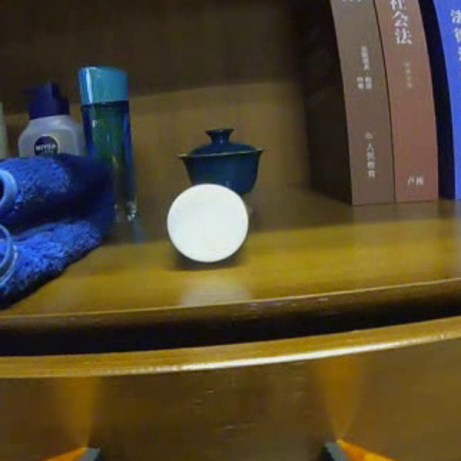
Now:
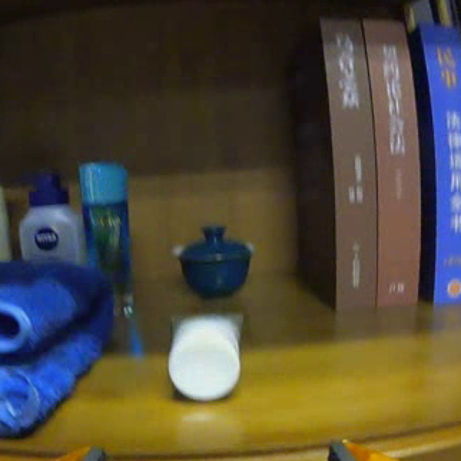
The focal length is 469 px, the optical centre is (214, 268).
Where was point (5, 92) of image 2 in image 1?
[5, 28]
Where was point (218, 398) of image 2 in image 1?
[225, 261]
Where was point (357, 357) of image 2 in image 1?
[378, 233]
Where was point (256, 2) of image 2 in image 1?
out of view
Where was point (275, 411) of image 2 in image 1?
[290, 273]
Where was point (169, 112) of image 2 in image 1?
[170, 32]
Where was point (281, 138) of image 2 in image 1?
[286, 53]
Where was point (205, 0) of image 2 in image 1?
out of view
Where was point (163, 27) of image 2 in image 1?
out of view
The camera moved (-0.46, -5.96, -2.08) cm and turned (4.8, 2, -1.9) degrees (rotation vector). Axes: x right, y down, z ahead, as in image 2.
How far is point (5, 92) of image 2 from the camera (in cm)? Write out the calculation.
Same point in image 1: (5, 28)
Lens distortion: too large to triangulate
Depth ≈ 47.6 cm
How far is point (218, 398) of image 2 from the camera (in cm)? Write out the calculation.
Same point in image 1: (225, 261)
Lens distortion: too large to triangulate
Depth ≈ 22.9 cm
